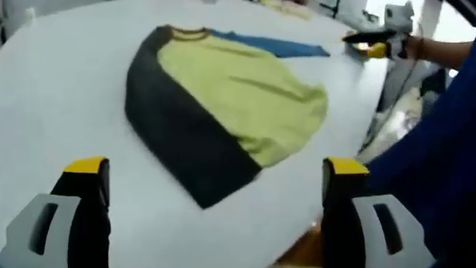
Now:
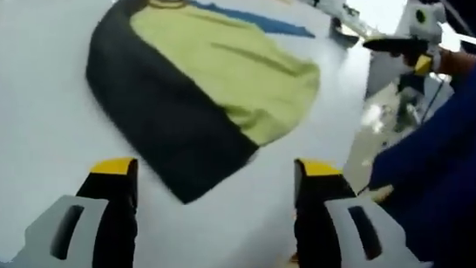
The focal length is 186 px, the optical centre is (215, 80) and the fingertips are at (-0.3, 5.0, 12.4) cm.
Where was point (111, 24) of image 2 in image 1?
[142, 63]
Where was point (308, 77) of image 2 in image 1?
[315, 103]
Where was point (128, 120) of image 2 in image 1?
[164, 150]
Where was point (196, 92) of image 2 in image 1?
[213, 123]
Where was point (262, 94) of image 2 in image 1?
[271, 123]
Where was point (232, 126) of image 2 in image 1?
[241, 151]
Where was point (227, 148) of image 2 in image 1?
[236, 169]
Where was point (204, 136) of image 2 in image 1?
[219, 159]
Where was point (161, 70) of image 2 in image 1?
[184, 103]
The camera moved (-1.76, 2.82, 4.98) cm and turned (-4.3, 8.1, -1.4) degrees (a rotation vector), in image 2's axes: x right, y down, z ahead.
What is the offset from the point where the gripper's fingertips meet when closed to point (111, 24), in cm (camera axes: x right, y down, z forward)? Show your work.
Match in image 1: (142, 63)
Lens distortion: too large to triangulate
Depth ≈ 23.6 cm
Right of the camera ≈ -15.5 cm
Down from the camera ≈ -8.4 cm
Offset = (right, down, depth) - fingertips = (-15.5, -8.4, 23.6) - (-0.3, 5.0, 12.4) = (-15.2, -13.4, 11.2) cm
Between the fingers? no
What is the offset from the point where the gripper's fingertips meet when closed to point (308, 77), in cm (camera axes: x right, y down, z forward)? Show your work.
Match in image 1: (315, 103)
Lens distortion: too large to triangulate
Depth ≈ 30.9 cm
Right of the camera ≈ 16.8 cm
Down from the camera ≈ -0.6 cm
Offset = (right, down, depth) - fingertips = (16.8, -0.6, 30.9) - (-0.3, 5.0, 12.4) = (17.1, -5.6, 18.5) cm
Between the fingers? no
